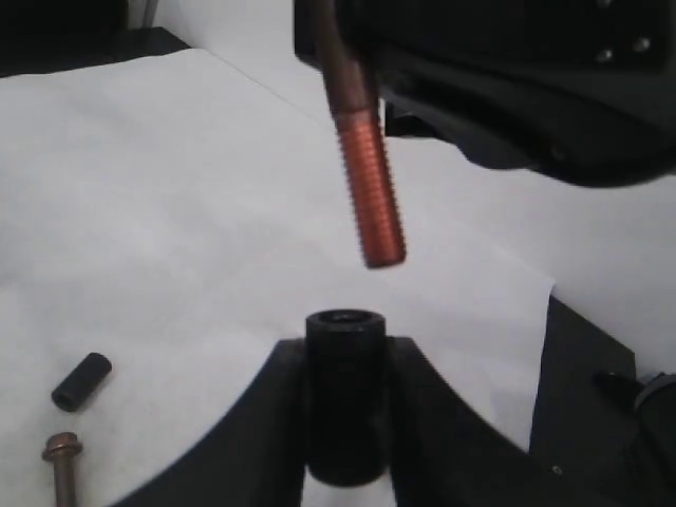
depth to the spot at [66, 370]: 0.332 meters.
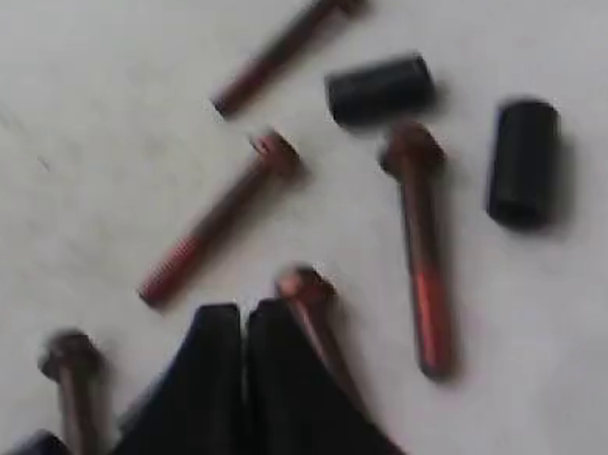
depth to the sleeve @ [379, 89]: 0.244 meters.
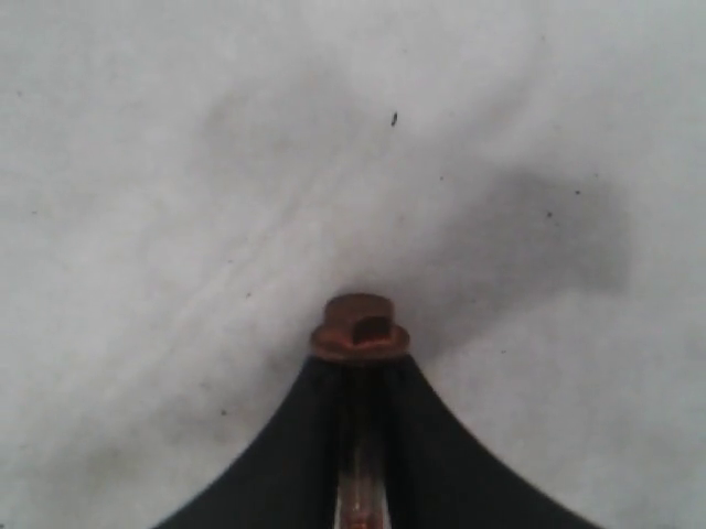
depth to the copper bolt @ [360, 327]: 0.112 meters.
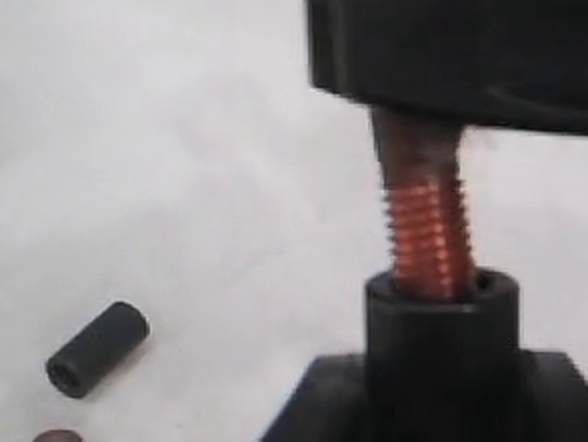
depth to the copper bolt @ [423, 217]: 0.106 meters.
